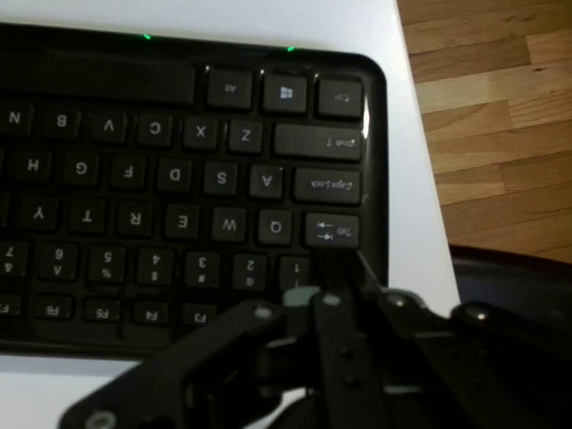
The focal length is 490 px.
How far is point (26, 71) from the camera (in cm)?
20.2
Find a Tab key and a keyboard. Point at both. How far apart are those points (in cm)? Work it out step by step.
Tab key: pixel (332, 231), depth: about 20.0 cm
Keyboard: pixel (106, 169), depth: about 20.0 cm
Difference across the image: about 9.6 cm
Depth difference = 20.0 - 20.0 = 0.0 cm
Distance = sqrt(difference across the image^2 + depth difference^2) = sqrt(9.6^2 + 0.0^2) = 9.6 cm
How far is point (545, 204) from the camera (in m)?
0.971
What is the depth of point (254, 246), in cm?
19.9
